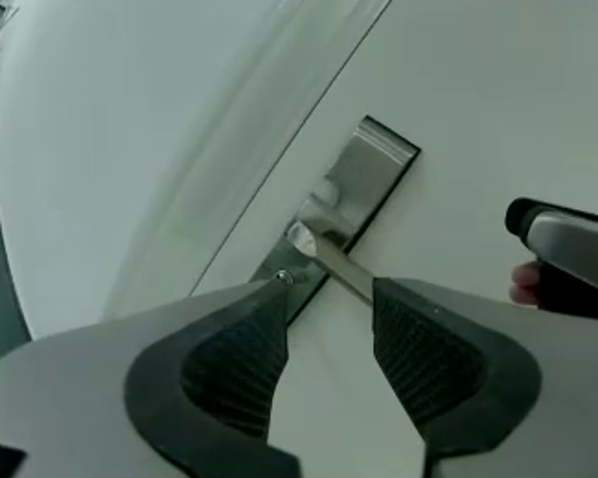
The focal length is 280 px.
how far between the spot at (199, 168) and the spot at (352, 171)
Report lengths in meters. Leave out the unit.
0.195

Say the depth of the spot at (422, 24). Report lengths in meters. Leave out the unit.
0.223

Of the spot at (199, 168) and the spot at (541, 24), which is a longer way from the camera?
spot at (199, 168)

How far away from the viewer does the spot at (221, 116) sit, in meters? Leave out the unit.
0.315

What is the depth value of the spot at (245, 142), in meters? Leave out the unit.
0.318

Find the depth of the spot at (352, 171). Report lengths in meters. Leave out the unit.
0.275

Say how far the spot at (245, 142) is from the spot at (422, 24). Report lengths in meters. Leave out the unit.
0.251

